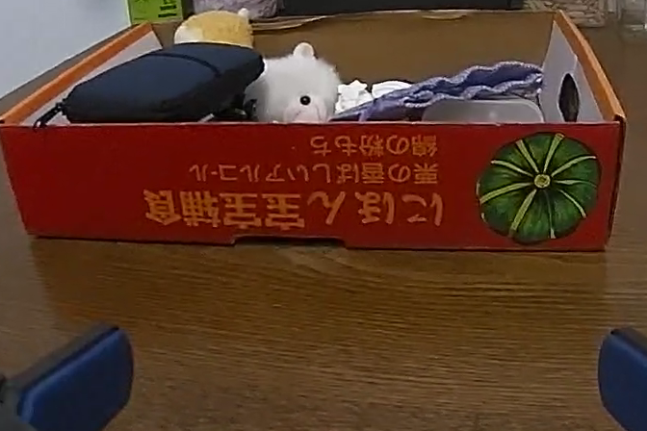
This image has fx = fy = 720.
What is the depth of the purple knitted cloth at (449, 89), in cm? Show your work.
Real size ≈ 10.4 cm
Opposite edges: (355, 106), (541, 74)
Size in the image = √((541 − 355)² + (106 − 74)²) = 189 px
Depth = focal length × real size ÷ size in the image = 720 × 10.4 ÷ 189 = 39.6 cm
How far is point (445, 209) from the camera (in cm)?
34.8
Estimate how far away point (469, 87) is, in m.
0.370
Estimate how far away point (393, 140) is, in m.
0.333
